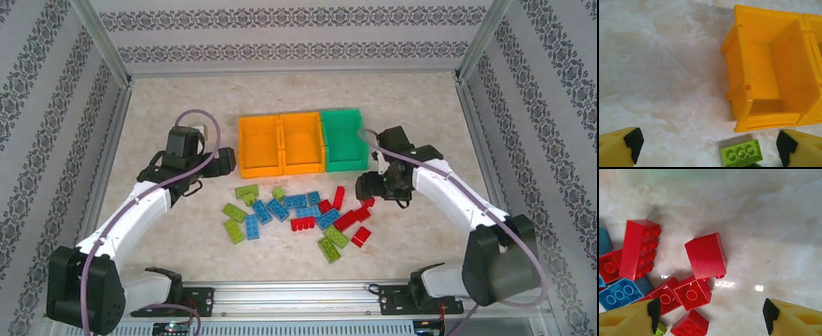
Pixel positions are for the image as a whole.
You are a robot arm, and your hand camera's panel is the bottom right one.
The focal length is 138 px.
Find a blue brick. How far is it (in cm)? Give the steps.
Pixel: (619, 296)
Opposite edges: (601, 305), (646, 280)
Apparent span = sqrt((646 - 601)^2 + (305 - 280)^2) = 51 px
Real span ≈ 6.8 cm
Distance = focal length * real span / apparent span = 138 * 6.8 / 51 = 18.4 cm
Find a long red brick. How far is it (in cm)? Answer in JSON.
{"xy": [640, 249], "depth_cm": 13.9}
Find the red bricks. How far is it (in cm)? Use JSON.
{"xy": [691, 294], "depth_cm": 15.5}
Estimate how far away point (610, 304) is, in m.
0.180
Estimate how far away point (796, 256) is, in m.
0.148
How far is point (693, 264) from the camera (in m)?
0.135
